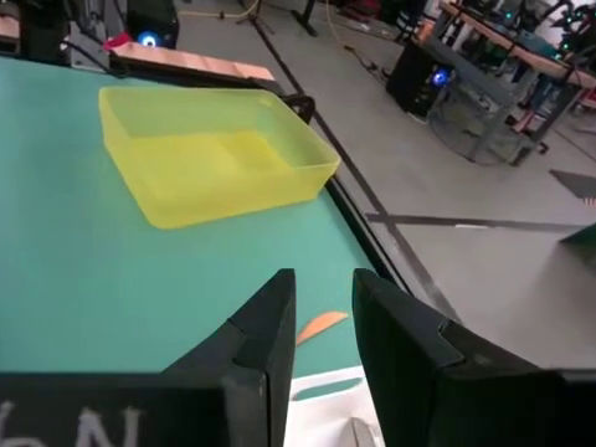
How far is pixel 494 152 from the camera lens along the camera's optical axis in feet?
11.446

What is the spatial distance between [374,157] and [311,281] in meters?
2.314

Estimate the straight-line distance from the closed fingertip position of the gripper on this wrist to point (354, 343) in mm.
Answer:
311

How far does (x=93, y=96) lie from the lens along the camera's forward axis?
549 mm

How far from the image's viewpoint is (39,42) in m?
0.535

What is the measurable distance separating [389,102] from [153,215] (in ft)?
11.251

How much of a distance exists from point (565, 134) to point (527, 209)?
2.561m

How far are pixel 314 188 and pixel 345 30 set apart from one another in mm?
5058

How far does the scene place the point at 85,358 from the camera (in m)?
0.300

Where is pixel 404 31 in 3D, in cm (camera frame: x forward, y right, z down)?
(550.2, 145.0, -262.9)

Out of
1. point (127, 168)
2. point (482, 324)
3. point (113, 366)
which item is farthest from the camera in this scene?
point (482, 324)

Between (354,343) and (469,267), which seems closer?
(354,343)

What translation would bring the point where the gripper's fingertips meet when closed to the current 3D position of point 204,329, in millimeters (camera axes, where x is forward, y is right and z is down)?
(243, -91, 75)

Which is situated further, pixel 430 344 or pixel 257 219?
pixel 257 219

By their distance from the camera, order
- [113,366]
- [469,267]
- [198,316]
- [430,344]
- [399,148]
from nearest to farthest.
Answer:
[430,344] < [113,366] < [198,316] < [469,267] < [399,148]

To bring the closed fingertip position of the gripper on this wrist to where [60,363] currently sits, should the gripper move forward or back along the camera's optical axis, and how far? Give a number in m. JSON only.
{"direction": "forward", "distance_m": 0.181}

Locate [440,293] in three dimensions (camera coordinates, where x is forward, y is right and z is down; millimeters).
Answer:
(1842, 644, 318)

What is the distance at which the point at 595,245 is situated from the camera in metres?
2.603

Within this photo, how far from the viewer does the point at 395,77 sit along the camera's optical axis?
3.623 meters

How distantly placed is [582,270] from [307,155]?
102.07 inches

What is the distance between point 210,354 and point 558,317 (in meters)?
2.395

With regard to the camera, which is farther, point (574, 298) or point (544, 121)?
point (544, 121)

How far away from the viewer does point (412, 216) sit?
2.262 metres

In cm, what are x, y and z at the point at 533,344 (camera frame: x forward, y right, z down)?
(180.1, 104.7, 53.9)

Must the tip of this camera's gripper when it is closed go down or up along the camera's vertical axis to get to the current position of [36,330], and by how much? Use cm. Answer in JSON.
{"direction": "down", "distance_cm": 6.3}

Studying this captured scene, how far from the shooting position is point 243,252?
0.437 meters

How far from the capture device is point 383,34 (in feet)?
17.692
